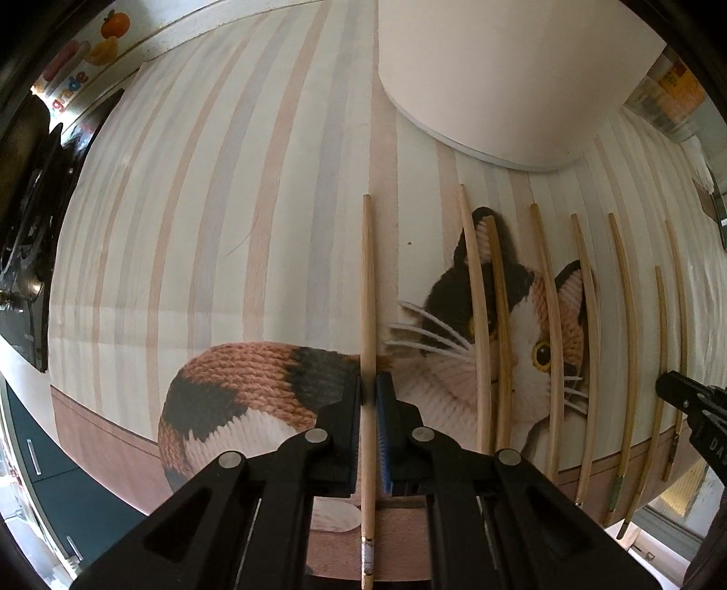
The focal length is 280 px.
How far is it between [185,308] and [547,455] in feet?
0.725

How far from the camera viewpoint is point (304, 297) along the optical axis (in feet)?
0.432

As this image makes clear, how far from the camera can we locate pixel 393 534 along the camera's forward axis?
0.381 ft

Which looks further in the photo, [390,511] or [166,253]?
[166,253]

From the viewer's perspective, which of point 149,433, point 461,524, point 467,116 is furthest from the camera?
point 149,433

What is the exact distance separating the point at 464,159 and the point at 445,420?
14.0cm

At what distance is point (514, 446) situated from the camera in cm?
11.8

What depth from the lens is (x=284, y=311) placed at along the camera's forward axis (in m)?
0.132

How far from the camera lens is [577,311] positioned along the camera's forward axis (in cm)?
12.3

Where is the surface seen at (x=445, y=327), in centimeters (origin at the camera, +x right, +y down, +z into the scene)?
(3.8, 0.9, 12.7)

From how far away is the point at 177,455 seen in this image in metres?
0.127

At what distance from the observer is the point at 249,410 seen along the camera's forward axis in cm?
12.7

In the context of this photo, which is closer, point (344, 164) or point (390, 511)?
point (390, 511)

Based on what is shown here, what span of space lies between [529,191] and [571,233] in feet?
0.119

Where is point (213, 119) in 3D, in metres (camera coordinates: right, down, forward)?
(-0.114, -0.142, 0.149)

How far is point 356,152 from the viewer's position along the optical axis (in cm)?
13.9

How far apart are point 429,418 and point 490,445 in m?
0.036
